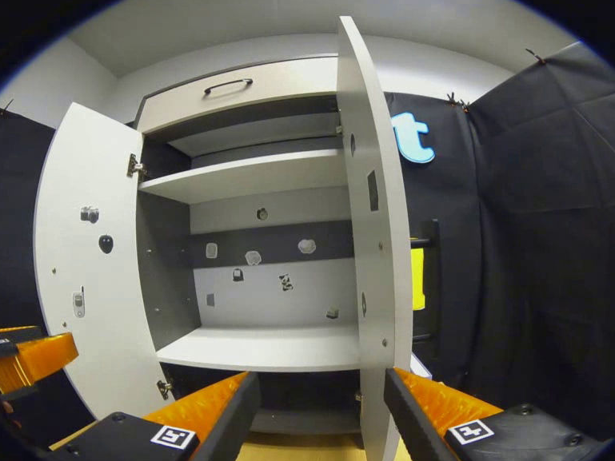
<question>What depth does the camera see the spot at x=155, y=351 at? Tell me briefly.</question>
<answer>Along the camera's viewing axis, the spot at x=155, y=351 is 0.456 meters out.</answer>
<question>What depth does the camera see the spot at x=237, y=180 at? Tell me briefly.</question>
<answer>Along the camera's viewing axis, the spot at x=237, y=180 is 0.592 meters out.</answer>
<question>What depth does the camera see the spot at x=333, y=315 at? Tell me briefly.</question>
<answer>Along the camera's viewing axis, the spot at x=333, y=315 is 0.682 meters out.</answer>
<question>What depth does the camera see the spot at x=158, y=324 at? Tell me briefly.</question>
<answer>Along the camera's viewing axis, the spot at x=158, y=324 is 0.514 meters out.</answer>
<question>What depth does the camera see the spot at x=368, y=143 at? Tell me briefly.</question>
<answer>Along the camera's viewing axis, the spot at x=368, y=143 is 0.221 meters out.</answer>
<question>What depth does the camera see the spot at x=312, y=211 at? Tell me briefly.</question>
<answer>Along the camera's viewing axis, the spot at x=312, y=211 is 0.719 meters out.</answer>
